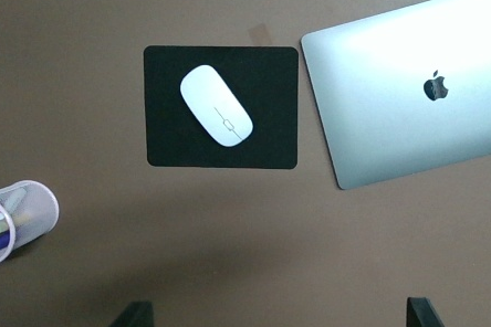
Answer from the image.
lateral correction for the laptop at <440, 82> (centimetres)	17.8 right
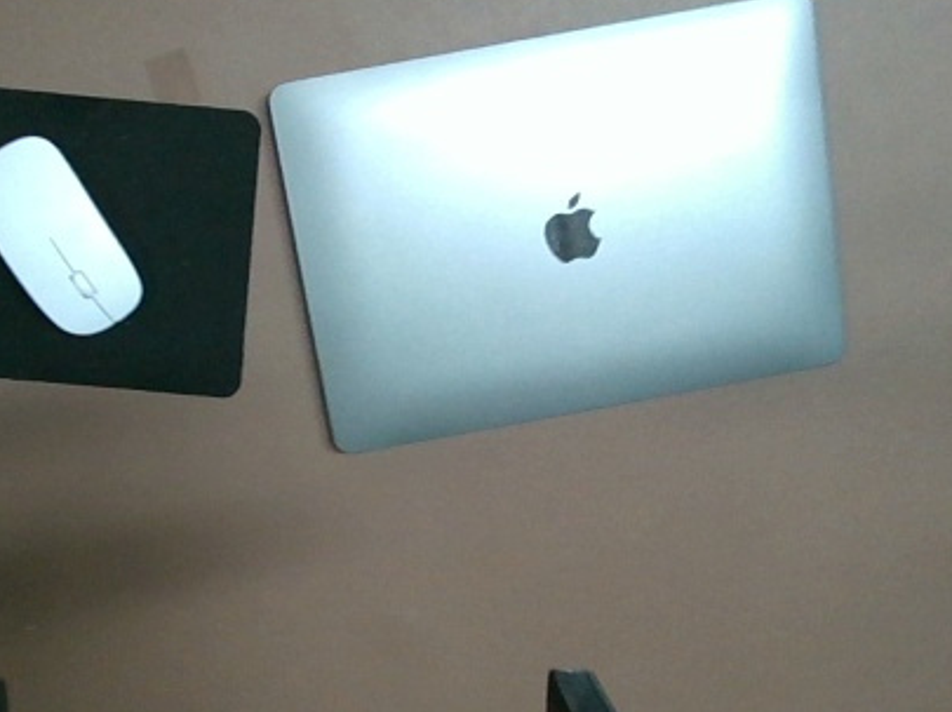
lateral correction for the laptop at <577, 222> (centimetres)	14.2 right
